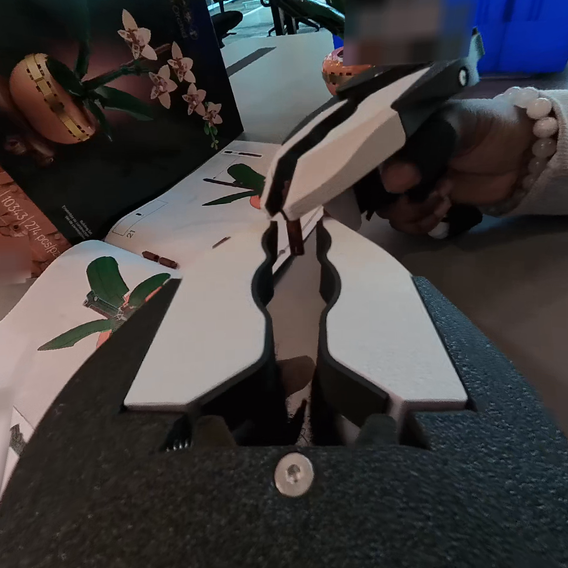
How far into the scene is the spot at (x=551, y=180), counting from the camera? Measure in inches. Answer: 6.8 in
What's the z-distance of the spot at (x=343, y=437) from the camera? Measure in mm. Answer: 159 mm
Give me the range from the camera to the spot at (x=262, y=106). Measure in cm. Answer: 44.8 cm
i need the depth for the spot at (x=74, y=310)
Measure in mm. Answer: 252 mm
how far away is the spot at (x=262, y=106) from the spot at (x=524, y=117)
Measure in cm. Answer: 36.5 cm
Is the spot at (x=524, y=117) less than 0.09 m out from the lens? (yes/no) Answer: no
